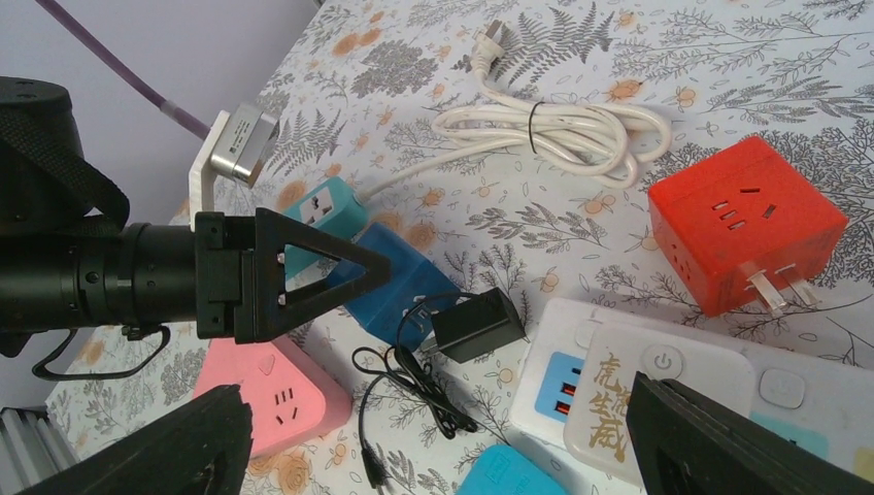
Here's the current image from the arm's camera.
<question>Depth reading at the black plug located at (474, 323)? Roughly is fine. Tell me briefly.</question>
<answer>That's 27 cm.</answer>
<question>Planning a pinch grasp on the black plug located at (474, 323): how wide is it? Roughly is fine. Tell me briefly.</question>
<answer>4 cm</answer>
